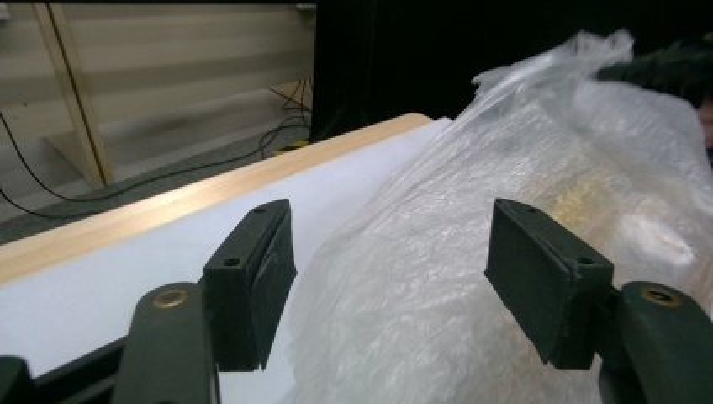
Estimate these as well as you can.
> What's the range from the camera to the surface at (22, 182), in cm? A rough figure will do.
approx. 133 centimeters
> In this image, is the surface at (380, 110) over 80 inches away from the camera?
no
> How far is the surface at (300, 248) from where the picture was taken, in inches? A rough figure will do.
approx. 14 inches
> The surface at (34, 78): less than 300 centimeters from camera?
yes
